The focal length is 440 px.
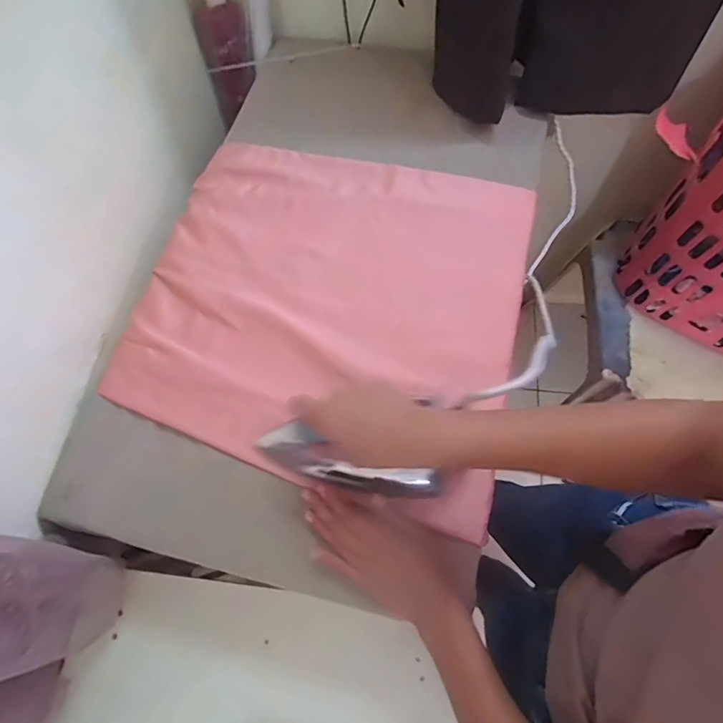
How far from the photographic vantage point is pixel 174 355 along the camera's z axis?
0.537 meters

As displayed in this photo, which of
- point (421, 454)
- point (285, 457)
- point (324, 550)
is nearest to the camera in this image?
point (421, 454)

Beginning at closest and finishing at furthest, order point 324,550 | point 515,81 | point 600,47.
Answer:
point 324,550 < point 600,47 < point 515,81

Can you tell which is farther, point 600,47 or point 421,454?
point 600,47

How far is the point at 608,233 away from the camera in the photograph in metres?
1.073

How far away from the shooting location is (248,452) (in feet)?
1.621

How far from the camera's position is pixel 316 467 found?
1.564ft

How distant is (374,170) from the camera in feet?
2.053

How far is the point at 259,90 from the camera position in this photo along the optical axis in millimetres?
791

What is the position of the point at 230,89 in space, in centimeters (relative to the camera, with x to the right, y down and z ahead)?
(-24.9, -51.7, 82.8)

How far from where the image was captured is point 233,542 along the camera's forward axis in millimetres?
440

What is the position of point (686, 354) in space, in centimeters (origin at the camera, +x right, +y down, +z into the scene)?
(68.4, -1.4, 91.7)

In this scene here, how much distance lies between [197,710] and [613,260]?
3.812 feet

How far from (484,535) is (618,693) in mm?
184

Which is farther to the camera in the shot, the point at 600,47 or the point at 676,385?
the point at 676,385

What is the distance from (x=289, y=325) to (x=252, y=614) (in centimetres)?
38.1

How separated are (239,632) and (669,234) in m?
0.950

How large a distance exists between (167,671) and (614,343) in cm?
101.2

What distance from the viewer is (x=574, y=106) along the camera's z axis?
654 mm

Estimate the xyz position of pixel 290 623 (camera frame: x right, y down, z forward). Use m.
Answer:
(-0.093, 0.346, 0.574)

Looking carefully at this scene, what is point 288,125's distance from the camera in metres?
0.824

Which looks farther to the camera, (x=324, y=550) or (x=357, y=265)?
(x=357, y=265)

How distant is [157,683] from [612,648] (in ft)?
1.973
